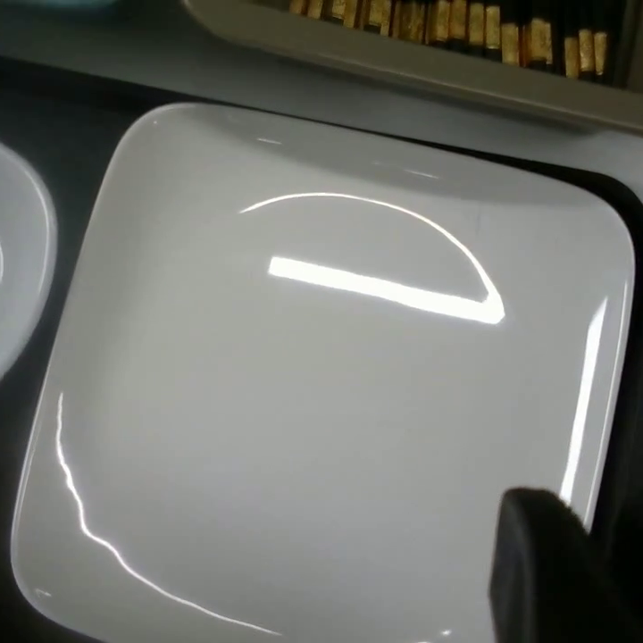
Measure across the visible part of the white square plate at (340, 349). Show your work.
Actual size ≈ 24.1 cm
Opposite edges: (55, 350), (601, 465)
Size in pixels = √((601 - 55)² + (465 - 350)²) = 558 px
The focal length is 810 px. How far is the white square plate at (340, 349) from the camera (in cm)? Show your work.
Depth = focal length × actual size / size in pixels = 810 × 24.1 / 558 = 35.0 cm
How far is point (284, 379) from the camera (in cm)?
35.9
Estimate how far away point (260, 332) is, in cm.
36.0
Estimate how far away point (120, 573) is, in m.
0.35
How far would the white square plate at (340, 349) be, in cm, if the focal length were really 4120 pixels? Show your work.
Depth = focal length × actual size / size in pixels = 4120 × 24.1 / 558 = 177.9 cm
